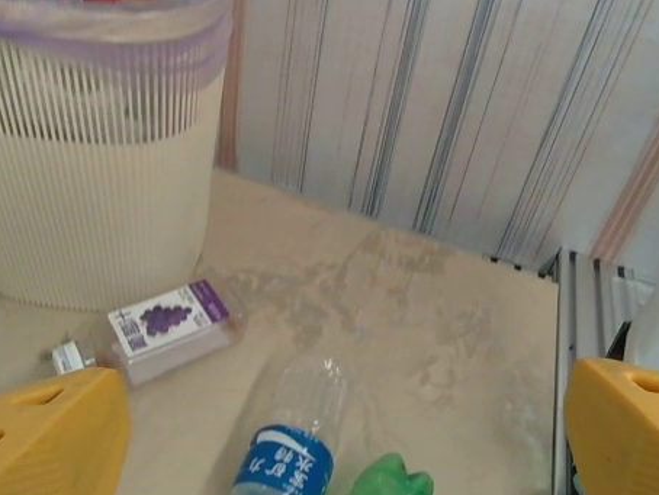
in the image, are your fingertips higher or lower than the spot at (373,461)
higher
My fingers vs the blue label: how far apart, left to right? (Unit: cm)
left by 3.4 centimeters
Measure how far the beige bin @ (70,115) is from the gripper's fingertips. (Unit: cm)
about 37.5 centimeters
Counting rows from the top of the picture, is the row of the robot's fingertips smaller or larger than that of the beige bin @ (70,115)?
larger
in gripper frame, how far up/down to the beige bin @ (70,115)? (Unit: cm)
down by 6.4 centimeters
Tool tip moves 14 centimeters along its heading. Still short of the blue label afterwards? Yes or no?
yes
